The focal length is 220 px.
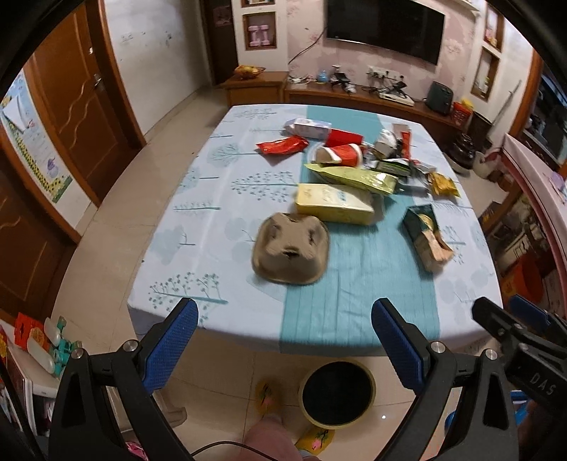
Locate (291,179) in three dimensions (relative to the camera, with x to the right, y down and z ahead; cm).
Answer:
(1.6, -11.1, 39.7)

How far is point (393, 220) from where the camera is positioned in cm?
34.1

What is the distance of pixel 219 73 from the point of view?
8.570 ft

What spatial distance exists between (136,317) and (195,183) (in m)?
0.277

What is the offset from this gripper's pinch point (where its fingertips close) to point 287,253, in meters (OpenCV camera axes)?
(0.006, -0.019, 0.132)

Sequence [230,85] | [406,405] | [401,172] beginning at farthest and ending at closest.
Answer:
1. [230,85]
2. [406,405]
3. [401,172]

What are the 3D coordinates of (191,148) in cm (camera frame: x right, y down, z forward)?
(-78.6, -78.8, 165.2)

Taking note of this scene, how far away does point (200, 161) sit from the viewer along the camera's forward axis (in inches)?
17.54

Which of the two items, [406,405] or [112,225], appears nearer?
[406,405]

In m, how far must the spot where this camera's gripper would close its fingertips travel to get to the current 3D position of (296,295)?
0.153

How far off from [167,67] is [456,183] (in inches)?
116.44

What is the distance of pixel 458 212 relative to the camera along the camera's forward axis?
0.350m

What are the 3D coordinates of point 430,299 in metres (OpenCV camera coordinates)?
(0.218, 0.088, 0.261)

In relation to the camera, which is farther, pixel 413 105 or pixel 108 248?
pixel 413 105

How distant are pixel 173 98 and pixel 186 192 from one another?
2.676 m

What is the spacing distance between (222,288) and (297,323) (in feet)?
0.363

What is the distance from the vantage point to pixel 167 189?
1.368 m

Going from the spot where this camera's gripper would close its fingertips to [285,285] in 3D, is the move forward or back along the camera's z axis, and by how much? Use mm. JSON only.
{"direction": "forward", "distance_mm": 155}

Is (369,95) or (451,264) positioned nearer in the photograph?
(451,264)

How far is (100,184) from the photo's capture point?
1.426 metres

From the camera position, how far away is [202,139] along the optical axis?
1718mm

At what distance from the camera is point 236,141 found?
48.1 centimetres

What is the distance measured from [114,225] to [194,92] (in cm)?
238.0

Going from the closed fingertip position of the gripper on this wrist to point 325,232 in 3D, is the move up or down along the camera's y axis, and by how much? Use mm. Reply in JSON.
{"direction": "up", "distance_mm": 46}

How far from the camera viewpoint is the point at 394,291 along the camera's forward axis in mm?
273

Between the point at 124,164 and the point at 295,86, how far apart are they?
69.07 inches

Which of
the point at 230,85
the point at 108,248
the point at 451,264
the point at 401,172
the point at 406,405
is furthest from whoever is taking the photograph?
the point at 230,85
